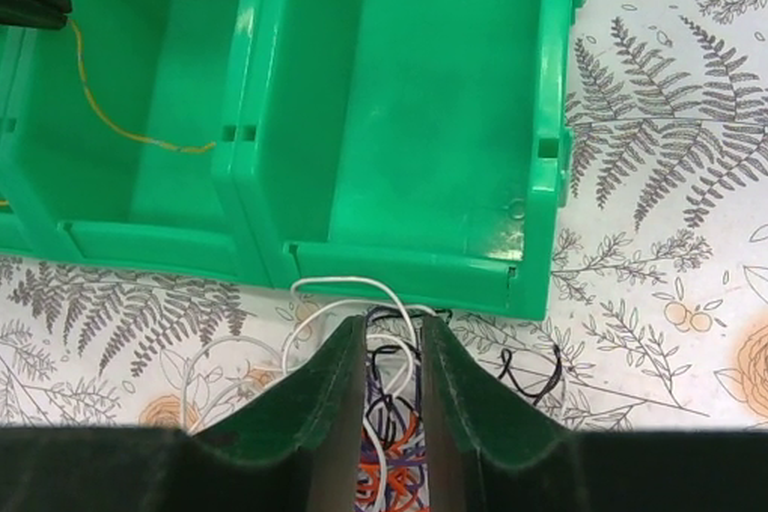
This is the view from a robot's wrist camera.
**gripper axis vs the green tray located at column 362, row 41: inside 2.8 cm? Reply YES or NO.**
NO

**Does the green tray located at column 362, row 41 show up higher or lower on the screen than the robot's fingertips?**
higher

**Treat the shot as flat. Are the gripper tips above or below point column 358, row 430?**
above

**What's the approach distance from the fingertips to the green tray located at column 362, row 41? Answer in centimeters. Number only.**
20.1

